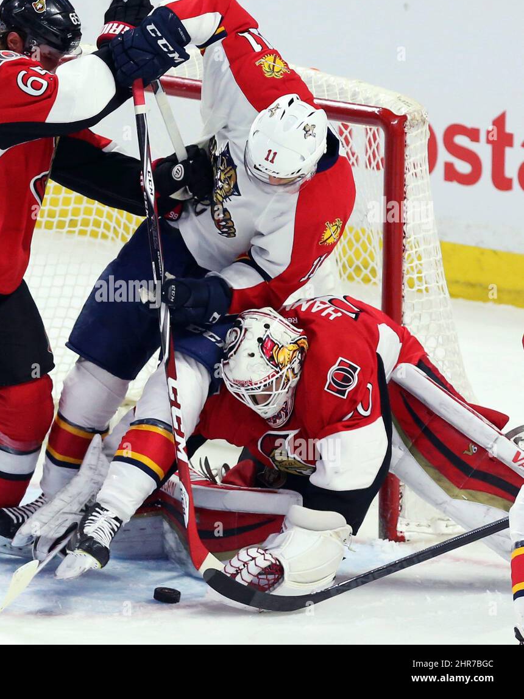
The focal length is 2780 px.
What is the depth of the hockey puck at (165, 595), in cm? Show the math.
Edges: (153, 593), (180, 597)
Physical span ≈ 6.1 cm
Span in the image = √((180 - 153)² + (597 - 593)²) = 27 px
Distance from the camera = focal length × physical span / span in the image = 2780 × 6.1 / 27 = 628.1 cm
